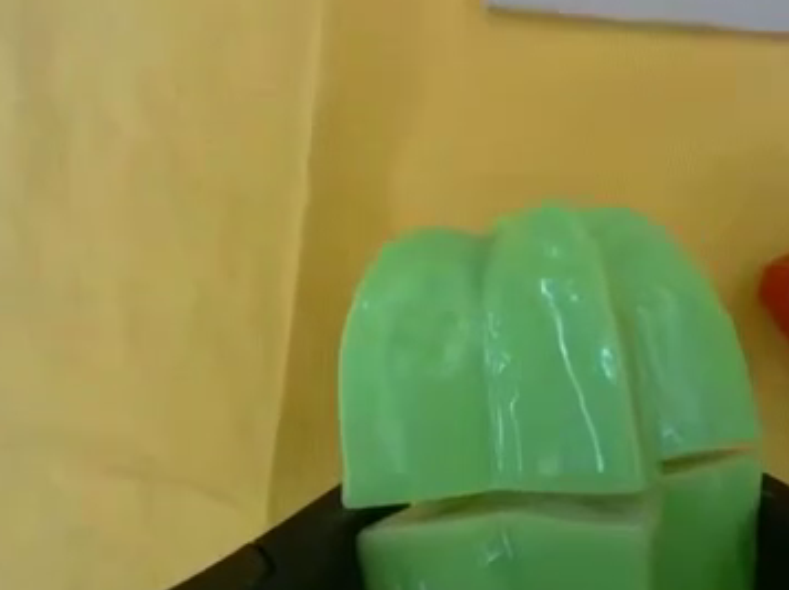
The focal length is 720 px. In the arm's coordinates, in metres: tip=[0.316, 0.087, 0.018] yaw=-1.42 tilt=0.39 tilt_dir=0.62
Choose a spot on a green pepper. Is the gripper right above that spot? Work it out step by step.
Green pepper: pixel (549, 460)
Going straight down, the gripper lands at: (561, 490)
Gap right in the picture ≈ 0.002 m
Gap up in the picture ≈ 0.009 m
Picture right, in the arm's axes = (cos(yaw), sin(yaw)) = (cos(-1.42), sin(-1.42)) = (0.150, -0.989)
Picture up, in the arm's axes = (-sin(yaw), cos(yaw)) = (0.989, 0.150)
Move = gap right × picture right + gap up × picture up = 0.002 × (0.150, -0.989) + 0.009 × (0.989, 0.150) = (0.009, -0.001) m
Target = tip + move = (0.316, 0.087) + (0.009, -0.001) = (0.325, 0.086) m
Length of the move = √(0.009² + (-0.001)²) = 0.009 m
Lined up (within 0.02 m)? 0.009 < 0.02, so yes
